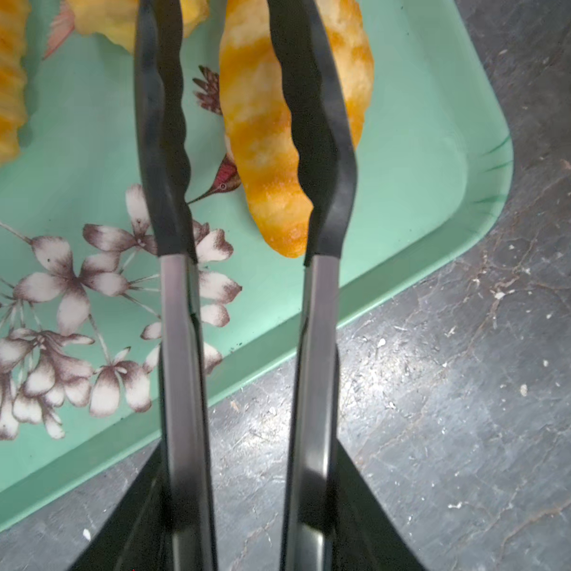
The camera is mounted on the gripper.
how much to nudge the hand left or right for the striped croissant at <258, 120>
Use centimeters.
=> Right 0.6 centimeters.
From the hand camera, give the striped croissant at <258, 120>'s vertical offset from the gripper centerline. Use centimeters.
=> Up 8.3 centimeters.
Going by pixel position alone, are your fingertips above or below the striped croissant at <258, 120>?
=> Below.
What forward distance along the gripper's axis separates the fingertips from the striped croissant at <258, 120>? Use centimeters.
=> 8.1 centimeters.
